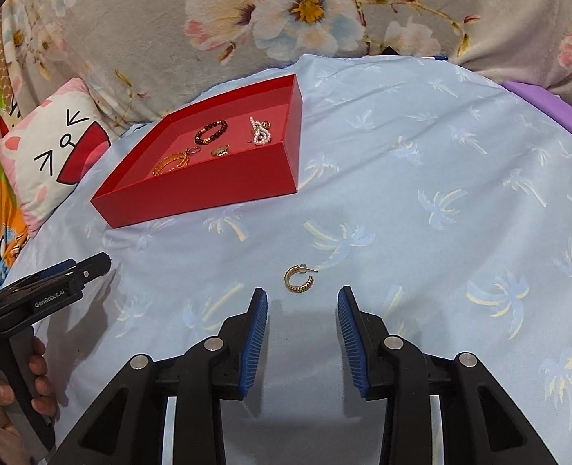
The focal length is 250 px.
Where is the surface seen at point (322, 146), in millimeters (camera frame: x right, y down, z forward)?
(39, -92, 257)

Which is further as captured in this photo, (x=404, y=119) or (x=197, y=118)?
(x=197, y=118)

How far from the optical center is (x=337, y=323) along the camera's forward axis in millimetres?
128

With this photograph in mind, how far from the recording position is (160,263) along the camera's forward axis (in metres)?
0.20

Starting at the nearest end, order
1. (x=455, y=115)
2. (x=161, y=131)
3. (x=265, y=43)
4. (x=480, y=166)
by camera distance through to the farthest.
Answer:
(x=480, y=166)
(x=455, y=115)
(x=161, y=131)
(x=265, y=43)

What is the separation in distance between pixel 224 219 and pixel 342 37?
0.46 meters

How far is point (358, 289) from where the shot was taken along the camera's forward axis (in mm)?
138

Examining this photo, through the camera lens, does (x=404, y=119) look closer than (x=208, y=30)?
Yes

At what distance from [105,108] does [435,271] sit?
0.86 m

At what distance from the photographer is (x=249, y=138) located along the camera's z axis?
316 millimetres

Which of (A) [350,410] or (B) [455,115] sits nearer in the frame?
(A) [350,410]

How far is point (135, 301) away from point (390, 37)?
1.983 ft

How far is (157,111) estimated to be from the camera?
1.860ft

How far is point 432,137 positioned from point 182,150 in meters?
0.35

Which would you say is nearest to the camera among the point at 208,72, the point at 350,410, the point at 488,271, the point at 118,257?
the point at 350,410

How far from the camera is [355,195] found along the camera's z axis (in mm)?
192

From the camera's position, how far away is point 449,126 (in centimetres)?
22.8

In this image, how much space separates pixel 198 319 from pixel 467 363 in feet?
0.49

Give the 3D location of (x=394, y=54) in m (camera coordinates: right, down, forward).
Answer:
(0.222, -0.381, 0.403)

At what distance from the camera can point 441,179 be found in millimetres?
180

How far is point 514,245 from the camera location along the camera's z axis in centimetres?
11.9

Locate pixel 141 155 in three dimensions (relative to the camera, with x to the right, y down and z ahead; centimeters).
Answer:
(-22.0, -11.7, 32.8)

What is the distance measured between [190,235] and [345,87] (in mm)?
315
